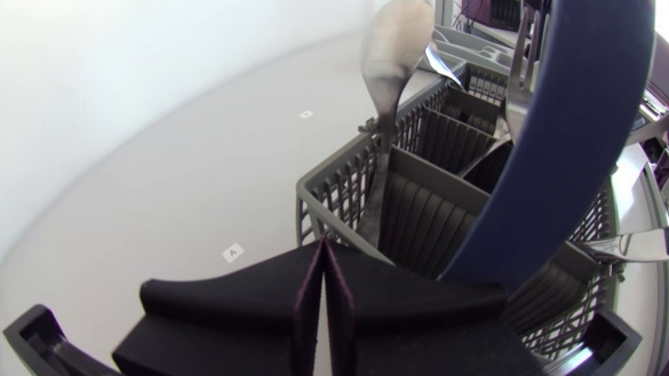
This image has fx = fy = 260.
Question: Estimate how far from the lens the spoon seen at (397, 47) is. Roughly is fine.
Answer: About 4 inches

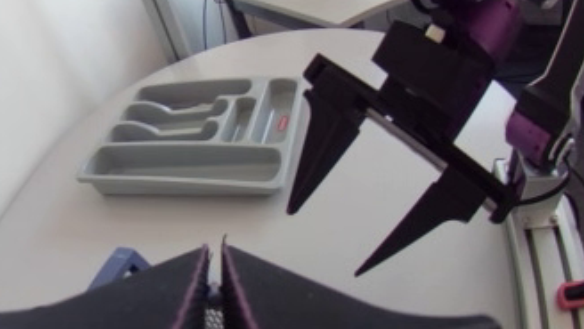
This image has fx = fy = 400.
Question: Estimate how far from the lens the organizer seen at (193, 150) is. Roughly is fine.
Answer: About 25 inches

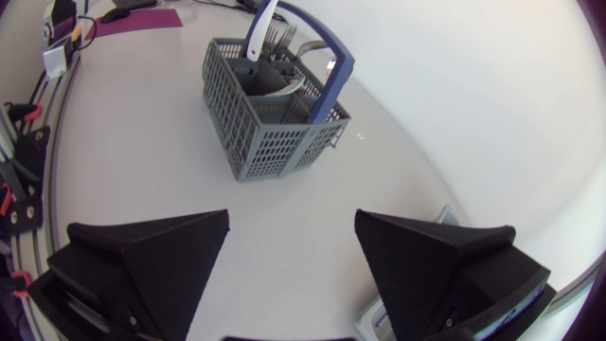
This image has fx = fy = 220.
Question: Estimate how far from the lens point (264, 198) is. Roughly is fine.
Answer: About 12 inches

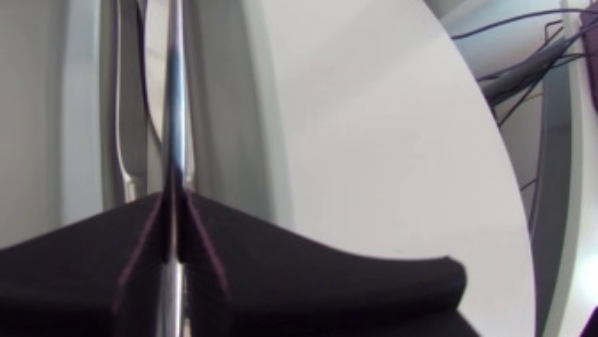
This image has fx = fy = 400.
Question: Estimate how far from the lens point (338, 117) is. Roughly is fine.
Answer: About 9 inches

